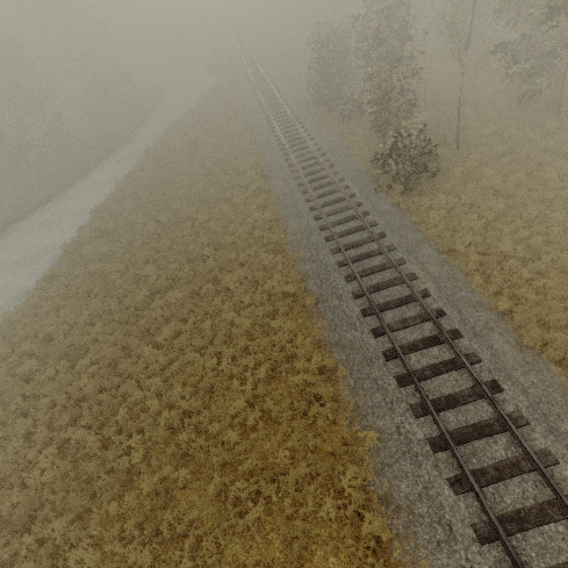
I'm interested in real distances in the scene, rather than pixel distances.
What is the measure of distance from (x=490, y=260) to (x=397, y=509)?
31.5 feet

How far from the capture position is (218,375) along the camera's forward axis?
13969 millimetres

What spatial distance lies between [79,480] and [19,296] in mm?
15152

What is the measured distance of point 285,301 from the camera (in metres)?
15.5

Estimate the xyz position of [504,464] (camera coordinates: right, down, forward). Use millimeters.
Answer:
(5216, 4256, 9013)

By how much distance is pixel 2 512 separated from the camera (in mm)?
11660

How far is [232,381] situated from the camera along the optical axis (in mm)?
13391

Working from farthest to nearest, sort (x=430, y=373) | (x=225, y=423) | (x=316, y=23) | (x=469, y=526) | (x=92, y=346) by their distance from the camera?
(x=316, y=23), (x=92, y=346), (x=225, y=423), (x=430, y=373), (x=469, y=526)

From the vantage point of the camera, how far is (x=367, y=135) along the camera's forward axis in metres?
25.6

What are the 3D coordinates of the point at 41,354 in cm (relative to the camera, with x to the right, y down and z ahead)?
(-1100, 319, 1661)

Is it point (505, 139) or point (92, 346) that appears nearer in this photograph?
point (92, 346)

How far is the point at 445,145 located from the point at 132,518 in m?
23.2

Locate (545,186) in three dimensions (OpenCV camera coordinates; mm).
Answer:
(11900, -4466, 17172)

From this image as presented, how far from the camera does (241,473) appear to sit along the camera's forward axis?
1094cm

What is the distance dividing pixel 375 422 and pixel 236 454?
4399 millimetres

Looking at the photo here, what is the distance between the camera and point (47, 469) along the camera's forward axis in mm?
12477

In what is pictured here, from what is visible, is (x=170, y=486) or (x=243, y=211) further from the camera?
(x=243, y=211)

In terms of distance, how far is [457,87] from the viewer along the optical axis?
2723cm

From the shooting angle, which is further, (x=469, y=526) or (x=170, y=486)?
(x=170, y=486)

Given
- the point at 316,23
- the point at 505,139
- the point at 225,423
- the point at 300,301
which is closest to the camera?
the point at 225,423

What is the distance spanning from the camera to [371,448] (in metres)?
10.3
